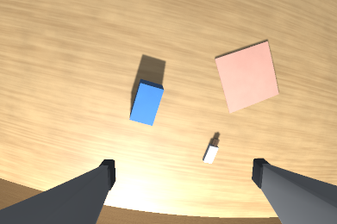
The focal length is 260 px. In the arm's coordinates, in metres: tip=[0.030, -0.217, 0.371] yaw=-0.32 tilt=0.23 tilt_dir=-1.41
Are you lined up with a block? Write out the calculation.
Block: pixel (147, 102)
Going straight down, the gripper lands at: (154, 73)
Error right in the picture ~ -0.015 m
Error up in the picture ~ -0.041 m
Picture right, in the arm's axes = (cos(yaw), sin(yaw)) = (cos(-0.32), sin(-0.32)) = (0.949, -0.315)
Picture up, in the arm's axes = (-sin(yaw), cos(yaw)) = (0.315, 0.949)
Move = error right * picture right + error up * picture up = -0.015 * (0.949, -0.315) + (-0.041) * (0.315, 0.949) = (-0.027, -0.034) m
Target = tip + move = (0.030, -0.217) + (-0.027, -0.034) = (0.003, -0.251) m
Distance to move = sqrt((-0.027)**2 + (-0.034)**2) = 0.043 m
Lined up (within 0.02 m)? 0.043 >= 0.02, so no
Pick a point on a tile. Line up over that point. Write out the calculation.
Tile: pixel (247, 76)
Going straight down, the gripper lands at: (154, 73)
Error right in the picture ~ 0.170 m
Error up in the picture ~ -0.007 m
Picture right, in the arm's axes = (cos(yaw), sin(yaw)) = (cos(-0.32), sin(-0.32)) = (0.949, -0.315)
Picture up, in the arm's axes = (-sin(yaw), cos(yaw)) = (0.315, 0.949)
Move = error right * picture right + error up * picture up = 0.170 * (0.949, -0.315) + (-0.007) * (0.315, 0.949) = (0.159, -0.060) m
Target = tip + move = (0.030, -0.217) + (0.159, -0.060) = (0.189, -0.277) m
Distance to move = sqrt(0.159**2 + (-0.060)**2) = 0.170 m
Lined up to begin with (within 0.02 m)? 0.170 >= 0.02, so no
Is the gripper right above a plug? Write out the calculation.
Plug: pixel (211, 151)
Going straight down, the gripper lands at: (154, 73)
Error right in the picture ~ 0.105 m
Error up in the picture ~ -0.149 m
Picture right, in the arm's axes = (cos(yaw), sin(yaw)) = (cos(-0.32), sin(-0.32)) = (0.949, -0.315)
Picture up, in the arm's axes = (-sin(yaw), cos(yaw)) = (0.315, 0.949)
Move = error right * picture right + error up * picture up = 0.105 * (0.949, -0.315) + (-0.149) * (0.315, 0.949) = (0.053, -0.174) m
Target = tip + move = (0.030, -0.217) + (0.053, -0.174) = (0.083, -0.391) m
Distance to move = sqrt(0.053**2 + (-0.174)**2) = 0.182 m
Lined up (within 0.02 m)? 0.182 >= 0.02, so no
